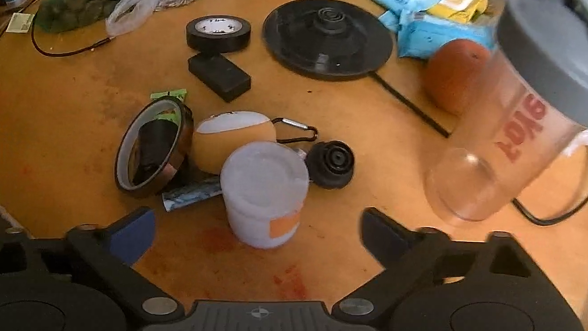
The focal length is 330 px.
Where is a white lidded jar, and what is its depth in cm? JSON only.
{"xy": [263, 194], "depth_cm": 19.8}
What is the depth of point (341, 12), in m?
0.359
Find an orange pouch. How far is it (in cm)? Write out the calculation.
Location: (234, 138)
Edges: (192, 157), (266, 116)
Apparent size = √((266 - 192)² + (157 - 116)²) = 85 px
True size ≈ 6.4 cm
Distance from the camera = focal length × true size / apparent size = 330 × 6.4 / 85 = 24.8 cm
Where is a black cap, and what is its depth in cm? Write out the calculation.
Location: (330, 165)
Edges: (330, 140), (330, 189)
Apparent size = 189 - 140 = 49 px
True size ≈ 3.8 cm
Distance from the camera = focal length × true size / apparent size = 330 × 3.8 / 49 = 25.6 cm
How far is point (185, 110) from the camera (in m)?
0.249
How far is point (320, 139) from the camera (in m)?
0.295
